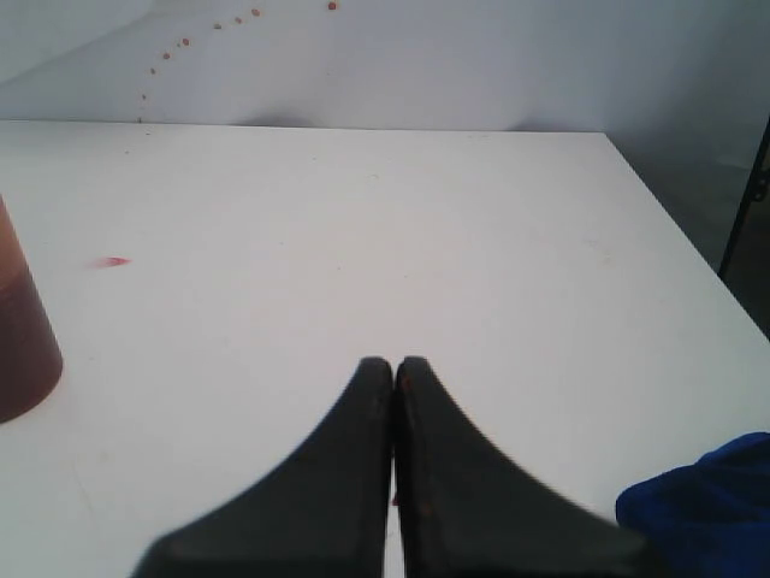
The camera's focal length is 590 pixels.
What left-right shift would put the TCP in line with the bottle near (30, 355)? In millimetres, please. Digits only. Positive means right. -206
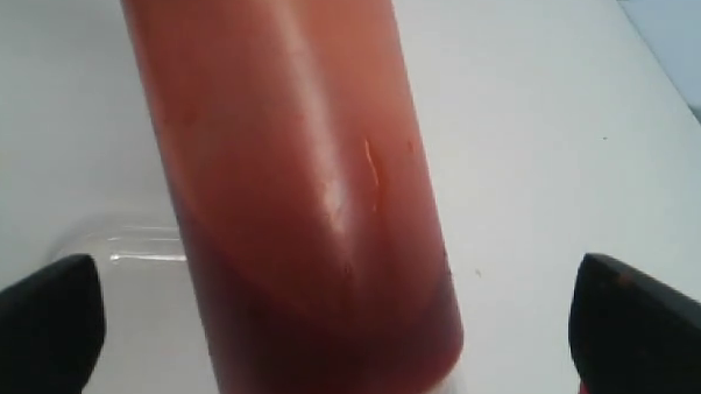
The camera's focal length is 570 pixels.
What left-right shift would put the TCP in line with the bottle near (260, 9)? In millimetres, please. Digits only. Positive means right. -16
